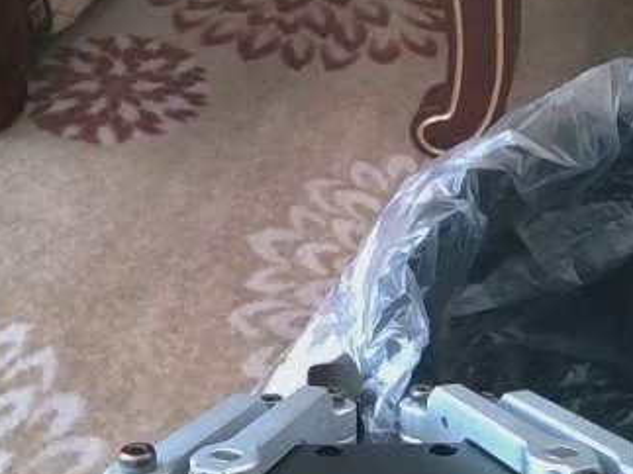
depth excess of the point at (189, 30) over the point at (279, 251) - 26.1 cm
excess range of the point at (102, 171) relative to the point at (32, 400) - 19.3 cm
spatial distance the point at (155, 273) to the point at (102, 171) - 16.2 cm
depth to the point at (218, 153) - 87.7 cm
